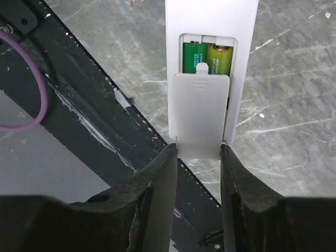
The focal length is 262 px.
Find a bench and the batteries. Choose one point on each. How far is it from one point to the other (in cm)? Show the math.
Bench: pixel (321, 58), depth ≈ 31.7 cm
Batteries: pixel (192, 56), depth ≈ 12.3 cm
Difference in the image plane ≈ 15.3 cm
Depth difference = 31.7 - 12.3 = 19.4 cm
Distance = sqrt(difference in the image plane^2 + depth difference^2) = sqrt(15.3^2 + 19.4^2) = 24.7 cm
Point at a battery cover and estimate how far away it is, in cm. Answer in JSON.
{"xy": [199, 108], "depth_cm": 13.7}
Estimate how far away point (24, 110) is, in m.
0.334
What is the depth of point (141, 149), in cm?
37.3
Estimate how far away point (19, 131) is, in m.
0.349
